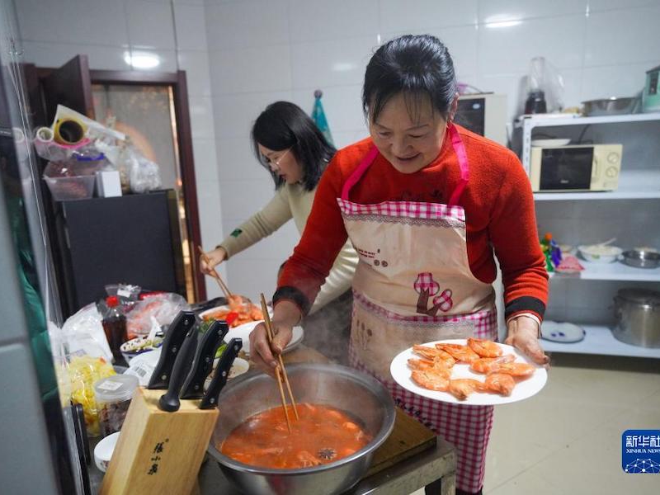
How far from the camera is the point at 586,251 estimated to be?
2922mm

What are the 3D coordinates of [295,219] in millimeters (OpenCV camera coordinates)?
(-150, -120, 1994)

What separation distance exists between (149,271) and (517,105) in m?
2.46

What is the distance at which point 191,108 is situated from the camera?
11.0 feet

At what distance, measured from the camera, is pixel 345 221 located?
1.22m

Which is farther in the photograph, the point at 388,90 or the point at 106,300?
the point at 106,300

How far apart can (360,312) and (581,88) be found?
2.41m

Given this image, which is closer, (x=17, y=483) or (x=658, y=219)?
(x=17, y=483)

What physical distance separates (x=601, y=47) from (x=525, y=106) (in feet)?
1.76

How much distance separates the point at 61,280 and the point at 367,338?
1.60 m

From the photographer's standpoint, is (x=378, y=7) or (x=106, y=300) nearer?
(x=106, y=300)

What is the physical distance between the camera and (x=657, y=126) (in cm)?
281

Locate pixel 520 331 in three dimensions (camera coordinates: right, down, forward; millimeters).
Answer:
(428, 189, 1046)

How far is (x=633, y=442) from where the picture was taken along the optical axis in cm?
139

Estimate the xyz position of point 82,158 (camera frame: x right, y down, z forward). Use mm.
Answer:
(-1115, -399, 2027)

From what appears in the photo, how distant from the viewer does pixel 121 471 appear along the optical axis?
61cm

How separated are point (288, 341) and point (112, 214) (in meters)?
1.35

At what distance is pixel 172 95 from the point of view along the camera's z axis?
10.9ft

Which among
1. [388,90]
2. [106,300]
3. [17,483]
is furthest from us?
[106,300]

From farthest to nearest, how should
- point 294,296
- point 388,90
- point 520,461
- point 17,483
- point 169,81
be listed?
point 169,81 → point 520,461 → point 294,296 → point 388,90 → point 17,483

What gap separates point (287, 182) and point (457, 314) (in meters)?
0.87

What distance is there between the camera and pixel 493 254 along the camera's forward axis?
4.06 ft

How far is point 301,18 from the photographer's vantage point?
3.15m
